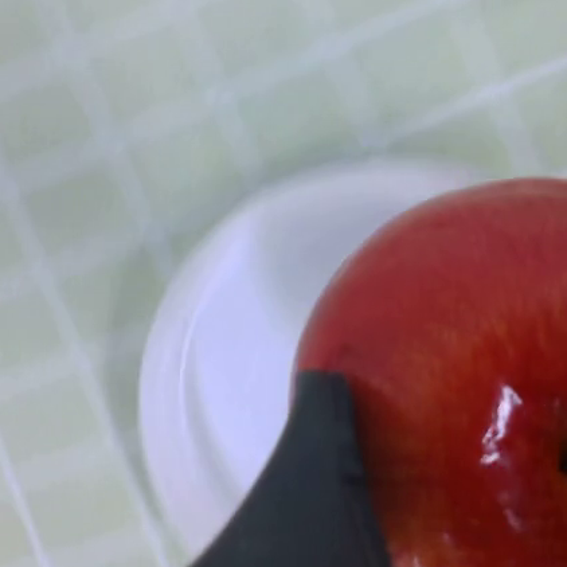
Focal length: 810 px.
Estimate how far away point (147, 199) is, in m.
0.324
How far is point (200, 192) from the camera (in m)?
0.321
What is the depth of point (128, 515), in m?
0.330
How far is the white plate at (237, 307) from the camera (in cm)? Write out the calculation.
Real span: about 14.5 cm
Opposite edges: (147, 472), (376, 159)
Span in the image = sqrt((376 - 147)^2 + (472 - 159)^2) = 388 px
Depth = focal length * real span / span in the image = 810 * 14.5 / 388 = 30.3 cm
